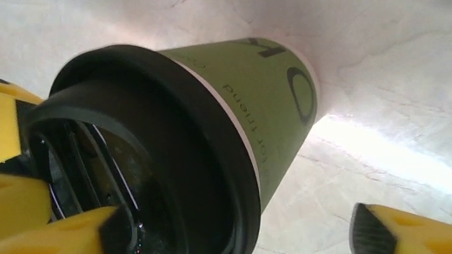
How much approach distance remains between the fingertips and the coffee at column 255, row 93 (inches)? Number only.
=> 1.4
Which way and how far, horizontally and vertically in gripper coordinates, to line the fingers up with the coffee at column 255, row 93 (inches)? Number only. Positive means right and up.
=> 0.2, 0.9
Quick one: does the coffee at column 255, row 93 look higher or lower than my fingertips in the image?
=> higher
